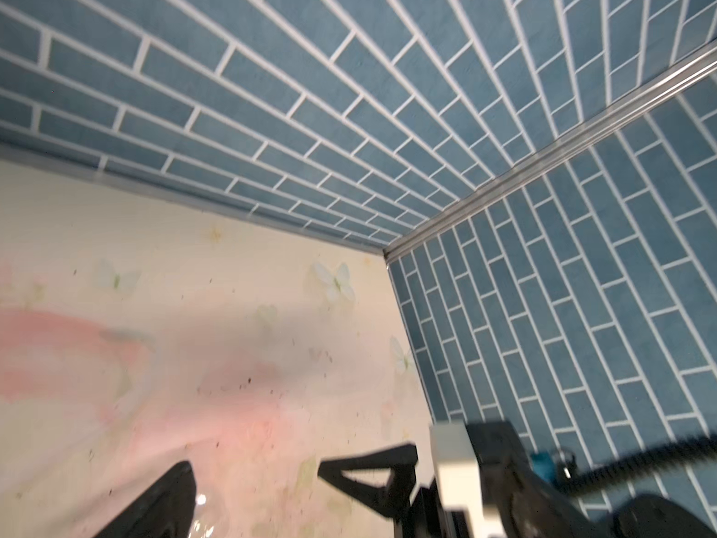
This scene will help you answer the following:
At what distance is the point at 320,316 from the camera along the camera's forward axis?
553 mm

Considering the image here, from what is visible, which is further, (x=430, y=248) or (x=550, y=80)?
(x=430, y=248)

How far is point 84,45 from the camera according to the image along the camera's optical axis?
279 mm

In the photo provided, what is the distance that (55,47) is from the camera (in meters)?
0.274

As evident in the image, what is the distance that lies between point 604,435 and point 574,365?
4.63 inches

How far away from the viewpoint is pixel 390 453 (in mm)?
241

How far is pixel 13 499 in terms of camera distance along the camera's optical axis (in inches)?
8.48

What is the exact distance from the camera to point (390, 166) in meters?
0.562

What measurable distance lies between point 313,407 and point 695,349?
2.003 ft

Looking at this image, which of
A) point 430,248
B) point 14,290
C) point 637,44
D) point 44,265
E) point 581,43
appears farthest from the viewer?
point 430,248

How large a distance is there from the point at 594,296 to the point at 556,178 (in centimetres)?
23.3

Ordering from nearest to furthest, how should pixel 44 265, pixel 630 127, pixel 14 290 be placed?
pixel 14 290, pixel 44 265, pixel 630 127

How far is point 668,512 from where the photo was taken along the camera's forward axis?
17.1 centimetres

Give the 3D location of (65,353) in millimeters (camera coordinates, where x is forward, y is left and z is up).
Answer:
(277, 281, -75)

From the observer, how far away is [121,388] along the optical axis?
29.7 cm

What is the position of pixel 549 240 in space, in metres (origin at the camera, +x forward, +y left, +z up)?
(0.654, -0.388, 0.051)

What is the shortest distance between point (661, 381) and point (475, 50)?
56.7 centimetres

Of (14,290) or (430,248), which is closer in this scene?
(14,290)

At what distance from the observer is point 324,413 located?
0.472 m

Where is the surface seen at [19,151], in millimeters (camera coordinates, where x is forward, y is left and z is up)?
(330, 371, 120)

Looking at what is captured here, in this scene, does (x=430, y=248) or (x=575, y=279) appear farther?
(x=430, y=248)

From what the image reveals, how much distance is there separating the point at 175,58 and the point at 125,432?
0.347 m

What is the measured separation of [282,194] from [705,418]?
753 millimetres
